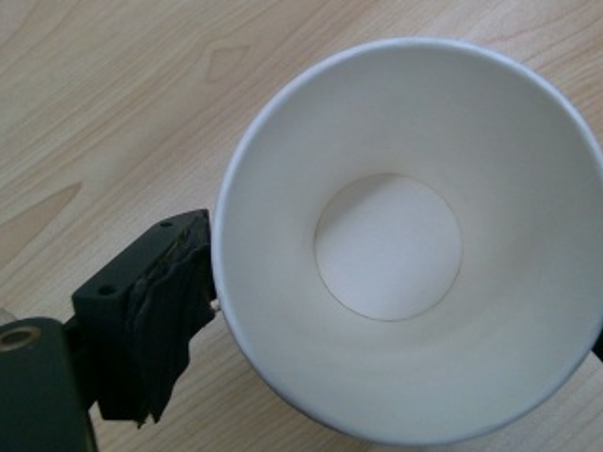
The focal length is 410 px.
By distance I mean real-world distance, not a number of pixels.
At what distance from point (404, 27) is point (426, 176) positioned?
0.074 m

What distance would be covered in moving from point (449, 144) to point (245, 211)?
0.166ft

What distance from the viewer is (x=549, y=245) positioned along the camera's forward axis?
7.6 centimetres

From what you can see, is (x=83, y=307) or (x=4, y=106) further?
(x=4, y=106)

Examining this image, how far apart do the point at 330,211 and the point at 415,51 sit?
3.45 inches

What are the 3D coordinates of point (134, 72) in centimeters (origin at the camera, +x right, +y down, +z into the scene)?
(-6.6, -6.2, 17.0)

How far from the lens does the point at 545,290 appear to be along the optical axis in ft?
0.248

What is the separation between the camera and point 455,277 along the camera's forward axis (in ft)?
0.454

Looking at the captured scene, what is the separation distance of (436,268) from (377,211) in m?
0.029

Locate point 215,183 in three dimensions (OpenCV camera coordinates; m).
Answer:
(-0.033, -0.016, 0.162)

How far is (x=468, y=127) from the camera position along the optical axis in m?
0.083

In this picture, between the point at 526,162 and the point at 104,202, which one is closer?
the point at 526,162

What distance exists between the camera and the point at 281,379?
66 millimetres

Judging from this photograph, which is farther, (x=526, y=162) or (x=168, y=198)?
(x=168, y=198)

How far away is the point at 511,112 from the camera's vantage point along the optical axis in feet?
0.235

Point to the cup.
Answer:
(417, 234)

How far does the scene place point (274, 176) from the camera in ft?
0.276

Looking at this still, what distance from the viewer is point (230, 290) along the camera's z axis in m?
0.068
